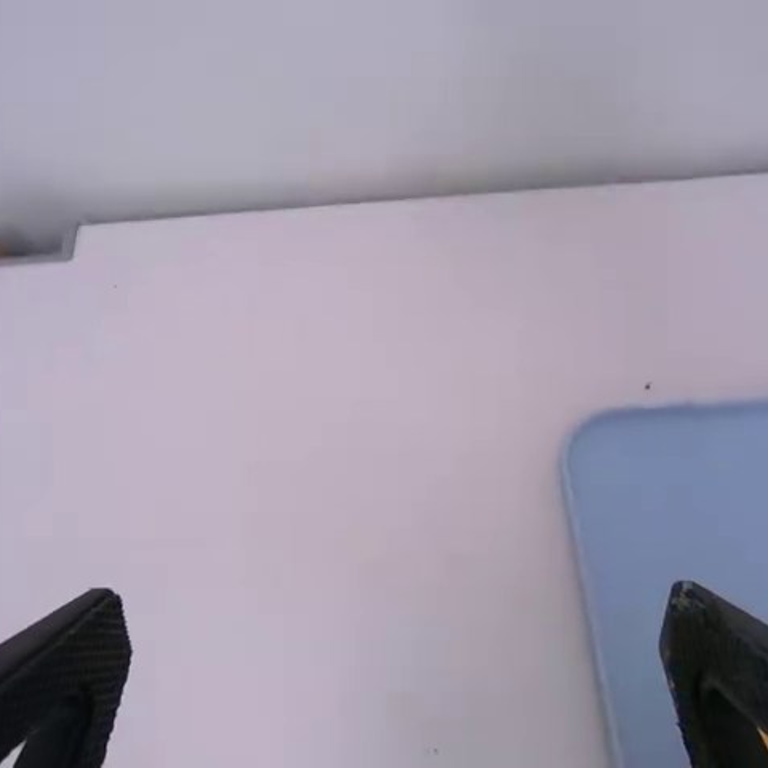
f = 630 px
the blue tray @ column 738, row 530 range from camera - 33.8 centimeters
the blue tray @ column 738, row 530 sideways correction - 18.9 centimeters right
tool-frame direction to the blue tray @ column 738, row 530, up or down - down
